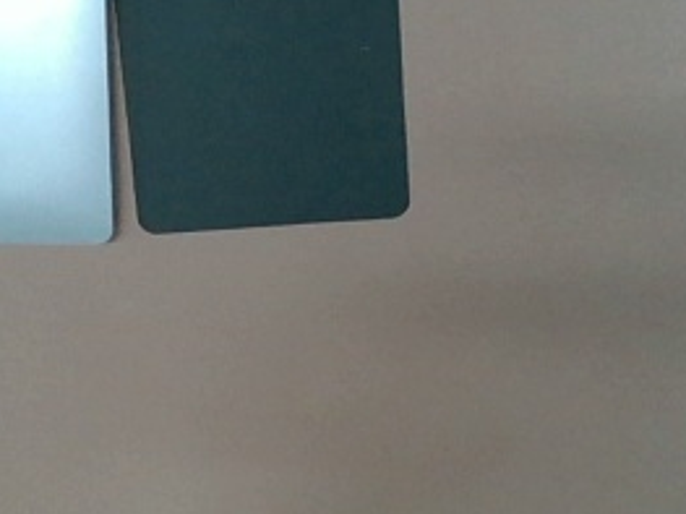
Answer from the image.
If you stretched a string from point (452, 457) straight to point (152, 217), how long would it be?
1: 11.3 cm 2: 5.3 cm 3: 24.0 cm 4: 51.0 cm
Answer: 3: 24.0 cm
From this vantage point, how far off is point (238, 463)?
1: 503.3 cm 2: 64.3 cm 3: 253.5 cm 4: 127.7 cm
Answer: 2: 64.3 cm
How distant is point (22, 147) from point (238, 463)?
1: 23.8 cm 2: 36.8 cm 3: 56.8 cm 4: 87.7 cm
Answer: 1: 23.8 cm
